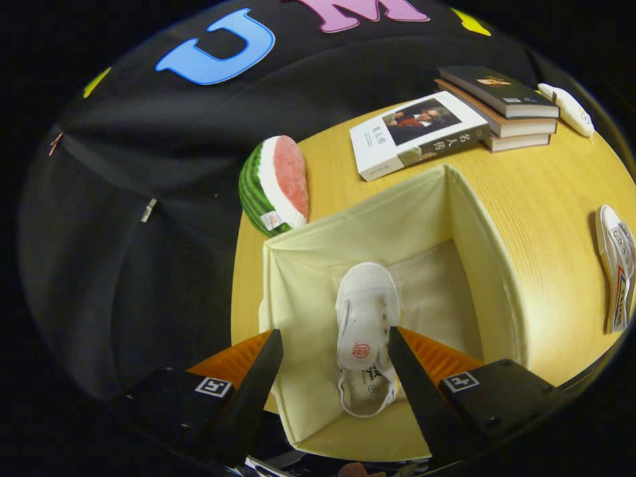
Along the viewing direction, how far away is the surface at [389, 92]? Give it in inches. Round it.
20in
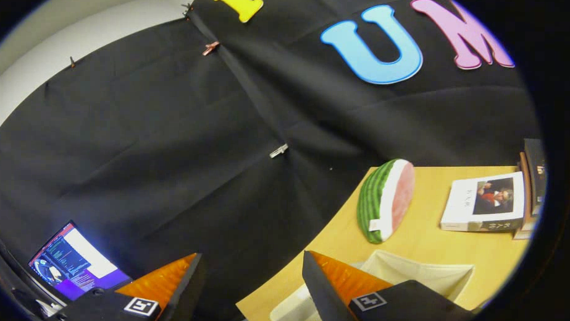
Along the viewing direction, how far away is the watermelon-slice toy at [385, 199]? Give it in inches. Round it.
19in
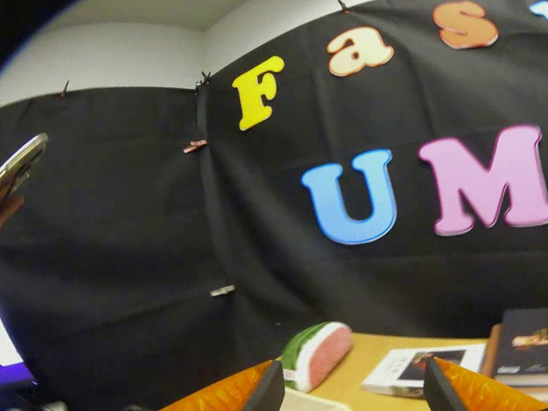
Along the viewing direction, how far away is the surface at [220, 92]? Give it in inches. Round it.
54in
